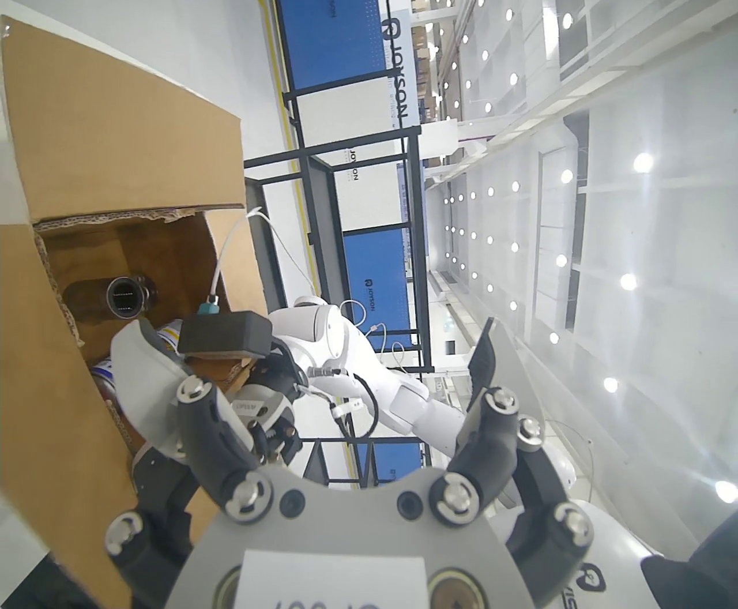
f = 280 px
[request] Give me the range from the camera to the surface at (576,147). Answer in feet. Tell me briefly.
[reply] Relative to the camera, the surface at (576,147) sits at a depth of 12.6 ft.
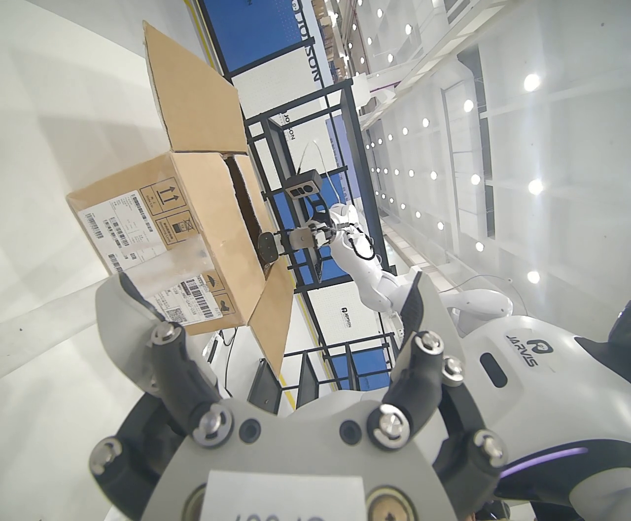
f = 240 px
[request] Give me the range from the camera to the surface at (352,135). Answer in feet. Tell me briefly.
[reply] Relative to the camera, the surface at (352,135) sits at a depth of 3.1 ft.
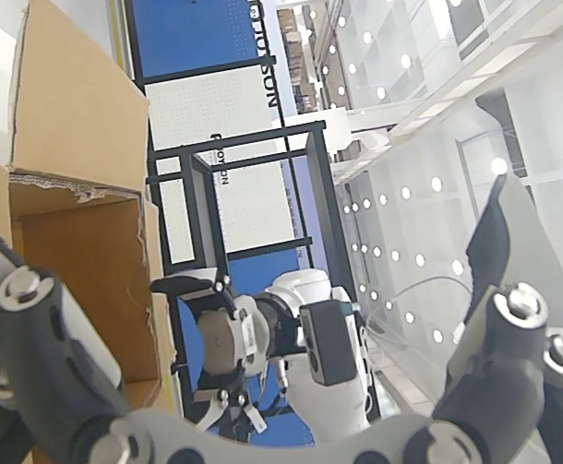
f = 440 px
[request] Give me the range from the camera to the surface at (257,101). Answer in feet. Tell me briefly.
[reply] Relative to the camera, the surface at (257,101) sits at a depth of 11.0 ft.
